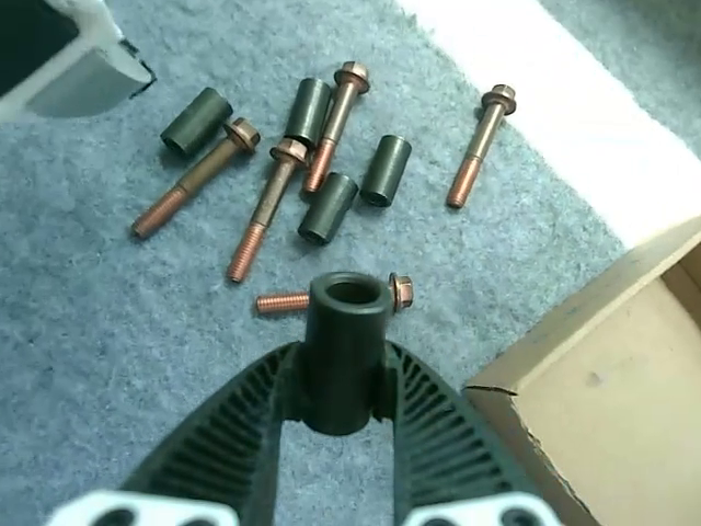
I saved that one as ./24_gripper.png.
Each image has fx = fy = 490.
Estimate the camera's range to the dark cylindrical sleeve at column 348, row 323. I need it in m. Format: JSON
{"answer_m": 0.104}
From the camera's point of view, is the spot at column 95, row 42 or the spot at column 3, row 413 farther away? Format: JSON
{"answer": "spot at column 3, row 413"}
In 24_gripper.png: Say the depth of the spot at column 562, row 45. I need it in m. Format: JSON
{"answer_m": 0.306}
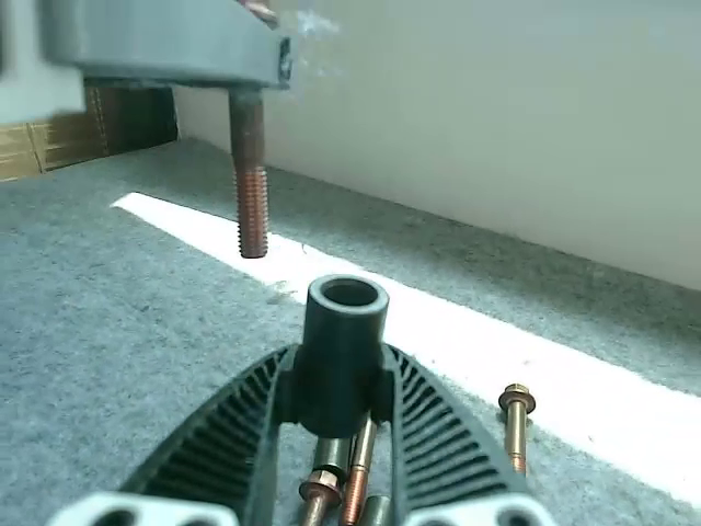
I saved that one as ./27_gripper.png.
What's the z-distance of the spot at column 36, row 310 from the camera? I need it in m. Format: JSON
{"answer_m": 0.361}
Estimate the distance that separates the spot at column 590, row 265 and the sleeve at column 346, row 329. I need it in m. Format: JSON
{"answer_m": 0.390}
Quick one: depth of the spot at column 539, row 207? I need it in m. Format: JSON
{"answer_m": 0.462}
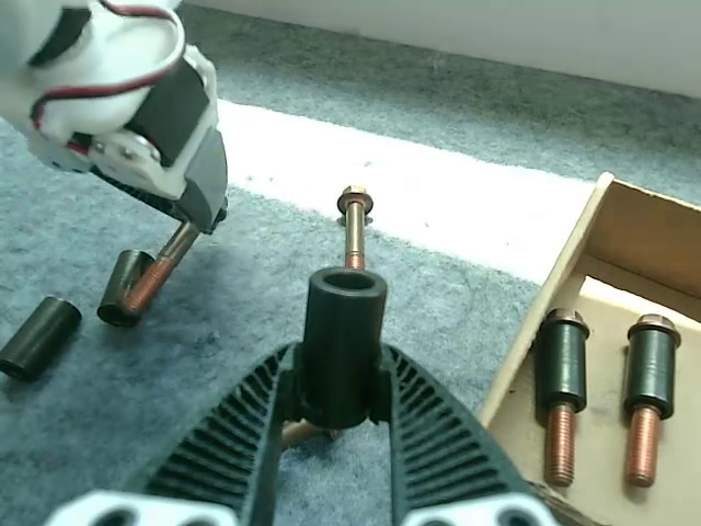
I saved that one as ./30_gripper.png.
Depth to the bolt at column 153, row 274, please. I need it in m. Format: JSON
{"answer_m": 0.222}
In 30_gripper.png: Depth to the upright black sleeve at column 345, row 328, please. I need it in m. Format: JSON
{"answer_m": 0.112}
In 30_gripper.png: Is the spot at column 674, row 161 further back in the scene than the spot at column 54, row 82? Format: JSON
{"answer": true}
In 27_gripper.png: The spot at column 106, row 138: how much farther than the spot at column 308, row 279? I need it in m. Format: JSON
{"answer_m": 0.281}
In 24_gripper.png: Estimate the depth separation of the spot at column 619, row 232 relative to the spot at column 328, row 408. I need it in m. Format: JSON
{"answer_m": 0.168}
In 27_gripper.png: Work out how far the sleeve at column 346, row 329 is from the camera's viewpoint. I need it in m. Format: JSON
{"answer_m": 0.108}
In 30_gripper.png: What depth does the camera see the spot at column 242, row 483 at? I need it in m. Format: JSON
{"answer_m": 0.080}
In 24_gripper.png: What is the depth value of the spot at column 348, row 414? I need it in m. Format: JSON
{"answer_m": 0.115}
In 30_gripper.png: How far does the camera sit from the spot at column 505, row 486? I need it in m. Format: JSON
{"answer_m": 0.079}
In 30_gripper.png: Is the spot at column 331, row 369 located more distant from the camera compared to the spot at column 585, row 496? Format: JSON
{"answer": false}
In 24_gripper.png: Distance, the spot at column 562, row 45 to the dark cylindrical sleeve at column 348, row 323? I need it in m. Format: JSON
{"answer_m": 0.280}
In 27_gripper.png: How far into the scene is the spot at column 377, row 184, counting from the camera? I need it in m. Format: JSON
{"answer_m": 0.562}
